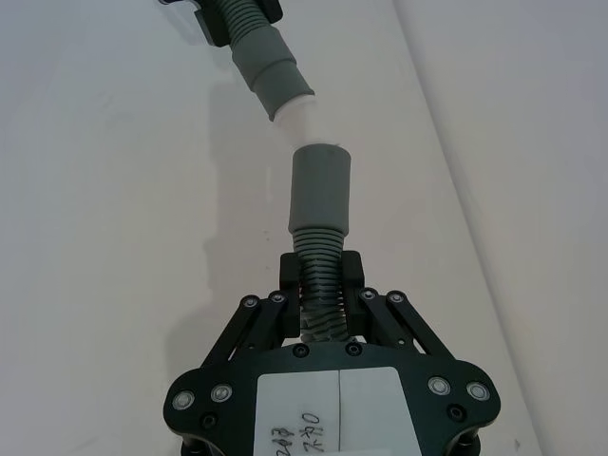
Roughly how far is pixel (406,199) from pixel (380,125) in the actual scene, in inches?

About 2.3 in

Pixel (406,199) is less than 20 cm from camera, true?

No

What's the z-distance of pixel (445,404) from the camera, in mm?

About 102 mm

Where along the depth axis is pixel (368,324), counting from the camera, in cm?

About 14.7 cm

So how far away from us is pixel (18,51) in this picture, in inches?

About 7.8 in

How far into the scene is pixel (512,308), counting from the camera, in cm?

About 31.1 cm

